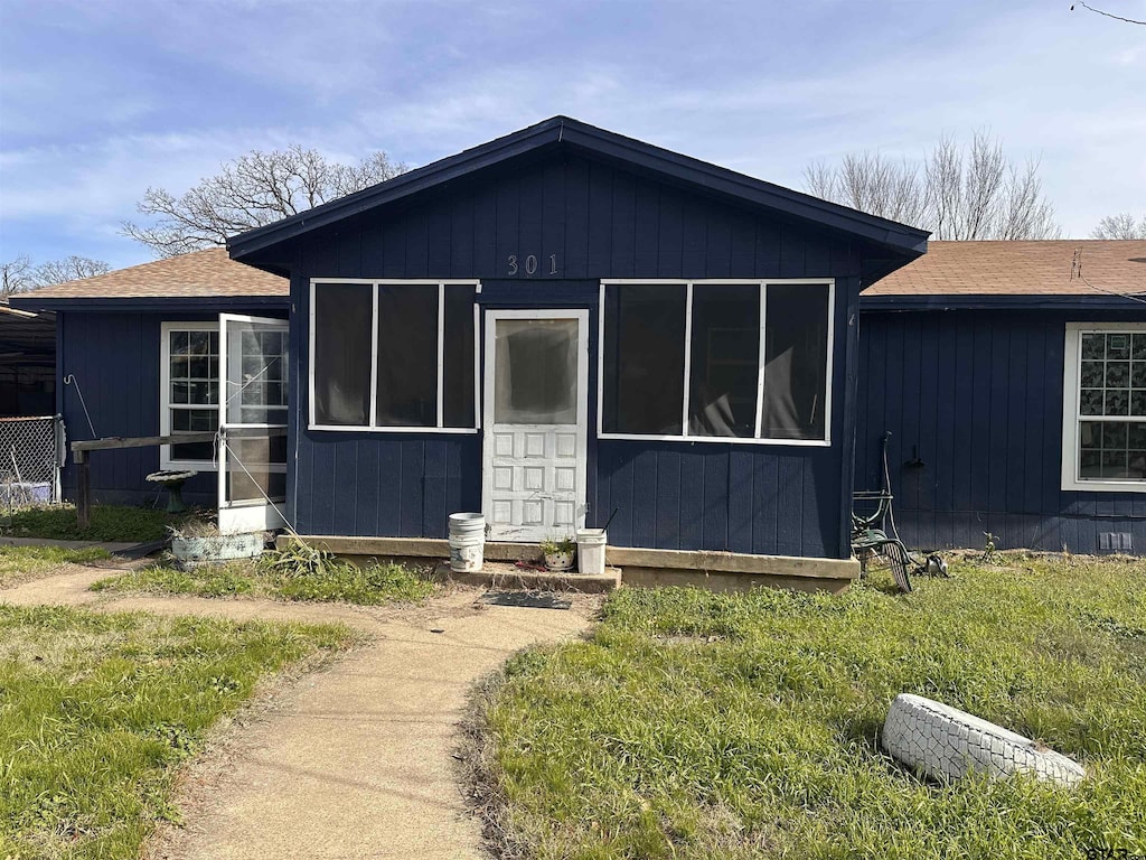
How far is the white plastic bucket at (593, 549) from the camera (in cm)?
627.7
